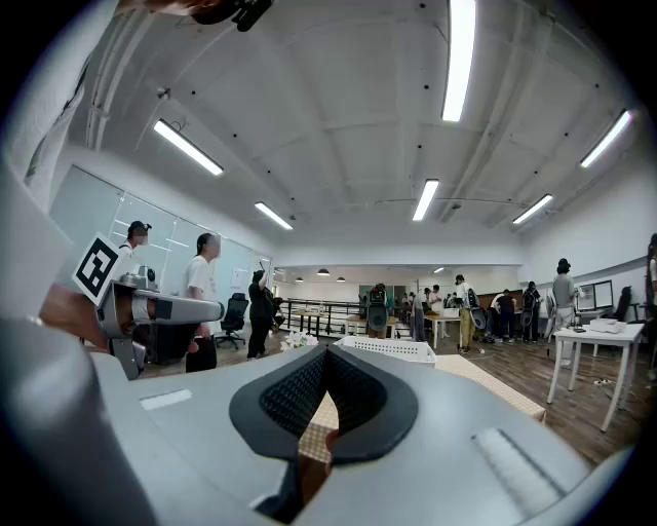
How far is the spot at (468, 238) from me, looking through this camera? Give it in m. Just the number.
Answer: 3.24
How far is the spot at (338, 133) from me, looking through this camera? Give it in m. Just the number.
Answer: 2.01
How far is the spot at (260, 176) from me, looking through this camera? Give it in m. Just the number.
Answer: 2.78
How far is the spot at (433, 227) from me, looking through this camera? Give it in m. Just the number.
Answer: 3.63
